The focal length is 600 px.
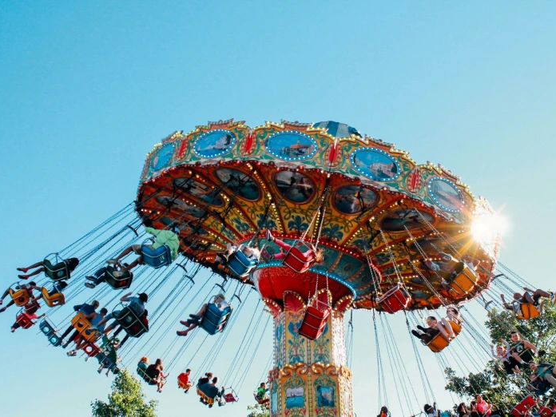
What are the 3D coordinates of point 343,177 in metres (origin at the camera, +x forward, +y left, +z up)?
(10.80, -1.18, 0.55)

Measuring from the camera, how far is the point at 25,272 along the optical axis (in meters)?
11.0

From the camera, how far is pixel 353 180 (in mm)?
10815

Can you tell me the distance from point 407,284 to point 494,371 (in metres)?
4.98

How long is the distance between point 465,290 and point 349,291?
8.19 feet

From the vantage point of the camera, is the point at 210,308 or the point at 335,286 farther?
the point at 335,286

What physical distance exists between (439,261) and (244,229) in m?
4.26

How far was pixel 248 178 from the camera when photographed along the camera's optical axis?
11.5m

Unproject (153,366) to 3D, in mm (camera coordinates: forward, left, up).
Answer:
(11822, 2430, -3087)

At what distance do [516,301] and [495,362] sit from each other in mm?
6985

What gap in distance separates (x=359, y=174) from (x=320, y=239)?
7.03ft

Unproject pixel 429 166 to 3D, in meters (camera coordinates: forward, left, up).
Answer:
(11.31, -2.85, 0.79)

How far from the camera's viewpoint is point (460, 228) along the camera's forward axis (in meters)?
11.9

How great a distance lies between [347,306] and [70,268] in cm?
570

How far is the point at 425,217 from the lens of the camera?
11776 mm

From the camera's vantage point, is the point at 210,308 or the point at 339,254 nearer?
the point at 210,308

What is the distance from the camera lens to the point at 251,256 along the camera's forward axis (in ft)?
32.5

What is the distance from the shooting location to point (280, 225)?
1229 centimetres

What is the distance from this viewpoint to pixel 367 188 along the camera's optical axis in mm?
10945

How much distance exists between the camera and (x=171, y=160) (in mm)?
11591
